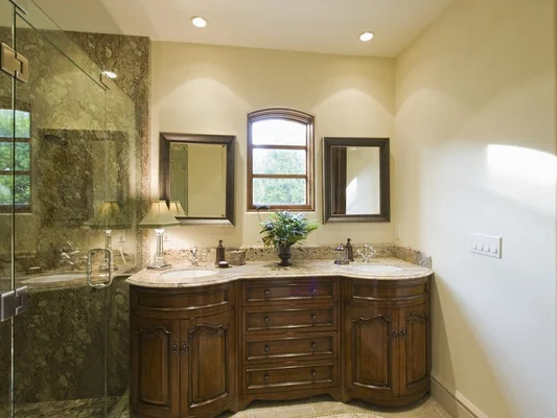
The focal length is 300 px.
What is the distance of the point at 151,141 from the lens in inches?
96.9

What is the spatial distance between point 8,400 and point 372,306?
2.16m

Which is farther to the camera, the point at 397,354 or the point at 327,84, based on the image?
the point at 327,84

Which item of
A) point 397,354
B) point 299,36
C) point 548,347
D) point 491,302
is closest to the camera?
point 548,347

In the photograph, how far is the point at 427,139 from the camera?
2.29m

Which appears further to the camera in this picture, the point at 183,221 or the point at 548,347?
the point at 183,221

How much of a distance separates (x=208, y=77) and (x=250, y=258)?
5.18 feet

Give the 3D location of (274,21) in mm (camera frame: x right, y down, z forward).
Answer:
(-32, -1407, 2232)

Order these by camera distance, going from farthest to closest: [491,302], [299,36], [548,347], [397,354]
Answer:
[299,36], [397,354], [491,302], [548,347]

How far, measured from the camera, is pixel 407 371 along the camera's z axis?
205 centimetres

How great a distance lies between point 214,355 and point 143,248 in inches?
41.8

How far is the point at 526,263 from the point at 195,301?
6.02ft

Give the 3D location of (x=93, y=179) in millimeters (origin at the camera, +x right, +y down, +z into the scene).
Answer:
(-1261, -203, 2027)

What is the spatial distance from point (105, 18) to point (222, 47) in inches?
34.5

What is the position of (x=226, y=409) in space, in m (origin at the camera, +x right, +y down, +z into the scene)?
(-0.35, 1.33, 1.97)

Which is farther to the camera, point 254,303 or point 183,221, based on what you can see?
point 183,221

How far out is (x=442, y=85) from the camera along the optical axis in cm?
213

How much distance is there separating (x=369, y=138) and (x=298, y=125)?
2.16 feet

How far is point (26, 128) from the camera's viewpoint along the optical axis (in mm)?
1632

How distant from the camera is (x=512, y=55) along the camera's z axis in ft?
5.18

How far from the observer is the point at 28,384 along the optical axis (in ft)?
5.46

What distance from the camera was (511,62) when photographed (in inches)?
62.3

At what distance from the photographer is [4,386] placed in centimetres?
159
